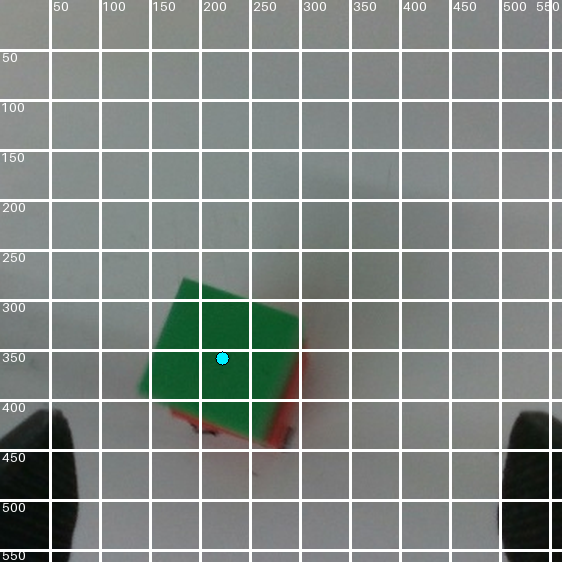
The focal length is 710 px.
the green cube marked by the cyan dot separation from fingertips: 0.155 m
